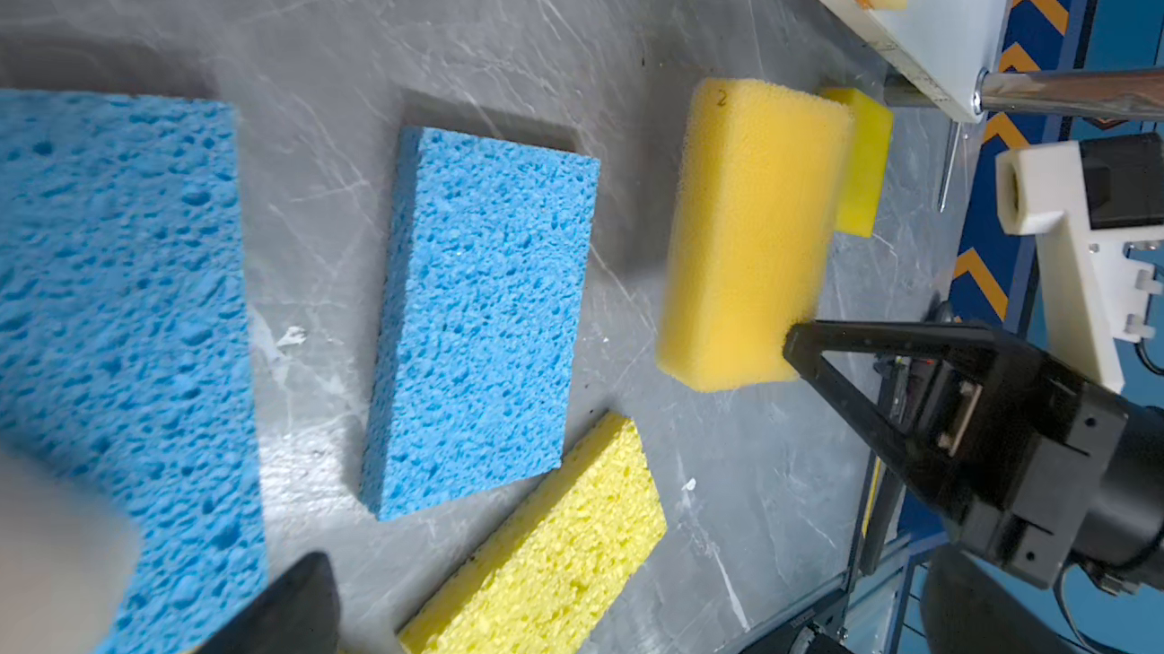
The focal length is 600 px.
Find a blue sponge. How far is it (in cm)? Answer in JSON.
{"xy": [495, 204], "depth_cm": 20.6}
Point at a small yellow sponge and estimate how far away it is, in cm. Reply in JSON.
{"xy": [872, 118], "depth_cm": 39.7}
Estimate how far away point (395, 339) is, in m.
0.19
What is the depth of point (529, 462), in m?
0.24
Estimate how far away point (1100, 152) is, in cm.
21.4
